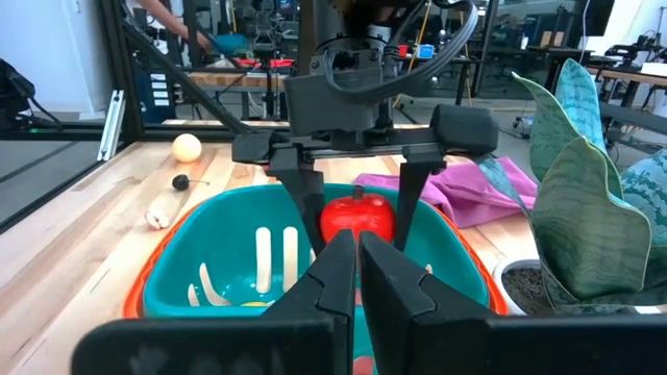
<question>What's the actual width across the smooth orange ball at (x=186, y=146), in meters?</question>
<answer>~0.050 meters</answer>
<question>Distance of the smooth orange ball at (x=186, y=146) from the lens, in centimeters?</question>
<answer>~61.6 centimeters</answer>
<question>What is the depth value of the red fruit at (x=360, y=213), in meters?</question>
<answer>~0.238 meters</answer>
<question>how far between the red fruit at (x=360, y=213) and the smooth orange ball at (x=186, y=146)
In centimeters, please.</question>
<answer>~48.1 centimeters</answer>
